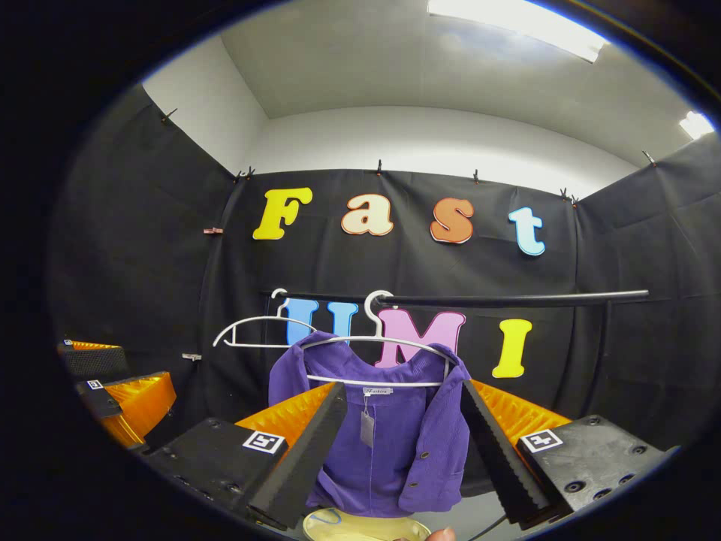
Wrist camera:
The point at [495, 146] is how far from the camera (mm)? Roughly 1366 mm
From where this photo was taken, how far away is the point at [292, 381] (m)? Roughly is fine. Roughly 0.38 m
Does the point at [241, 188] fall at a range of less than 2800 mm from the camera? Yes
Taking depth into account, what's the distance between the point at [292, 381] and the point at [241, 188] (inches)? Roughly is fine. Roughly 49 in
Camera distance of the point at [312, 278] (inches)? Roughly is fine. Roughly 41 in
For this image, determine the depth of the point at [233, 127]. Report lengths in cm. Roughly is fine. Roughly 161 cm
